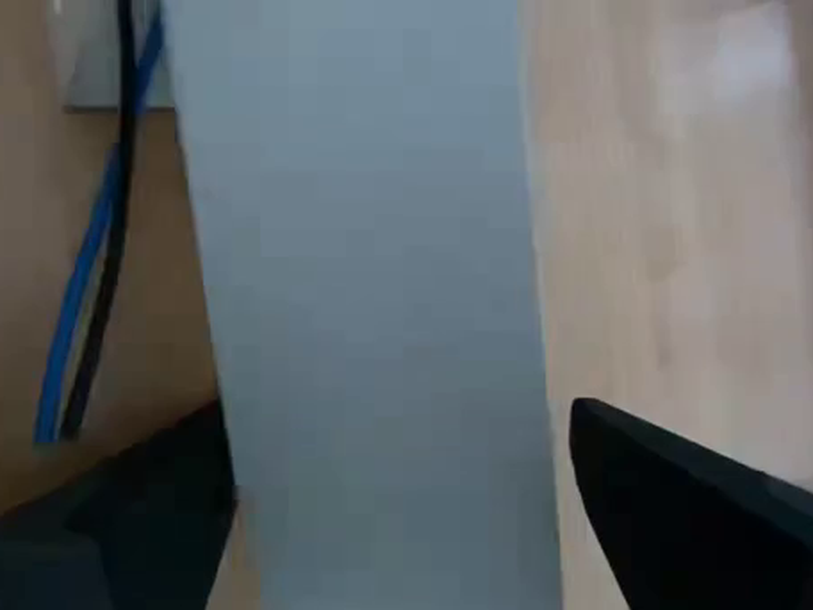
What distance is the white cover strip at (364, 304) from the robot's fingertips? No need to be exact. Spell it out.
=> four centimetres
